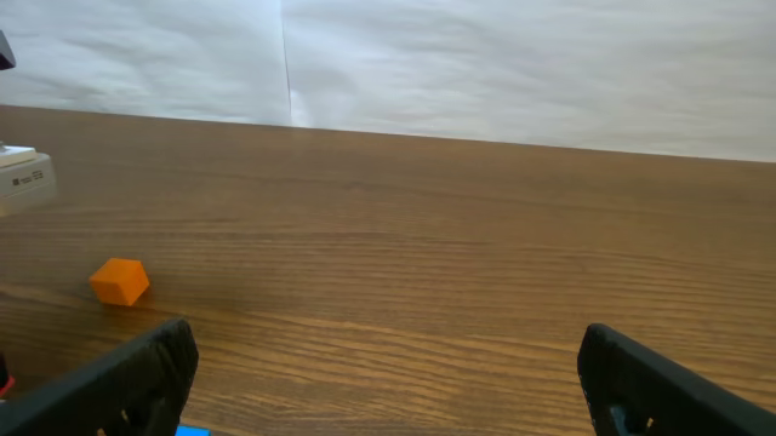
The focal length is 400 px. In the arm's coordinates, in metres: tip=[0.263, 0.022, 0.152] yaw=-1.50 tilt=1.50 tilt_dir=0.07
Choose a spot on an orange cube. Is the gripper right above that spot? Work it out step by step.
Orange cube: pixel (119, 281)
Spot straight below the gripper: below the picture
Error right in the picture ≈ -0.211 m
Error up in the picture ≈ 0.164 m
Picture right, in the arm's axes = (cos(yaw), sin(yaw)) = (cos(-1.50), sin(-1.50)) = (0.071, -0.997)
Picture up, in the arm's axes = (-sin(yaw), cos(yaw)) = (0.997, 0.071)
Move = error right · picture right + error up · picture up = -0.211 · (0.071, -0.997) + 0.164 · (0.997, 0.071) = (0.149, 0.222) m
Target = tip + move = (0.263, 0.022) + (0.149, 0.222) = (0.412, 0.244) m
Length of the move = √(0.149² + 0.222²) = 0.267 m
Lined up (within 0.02 m)? 0.267 ≥ 0.02, so no
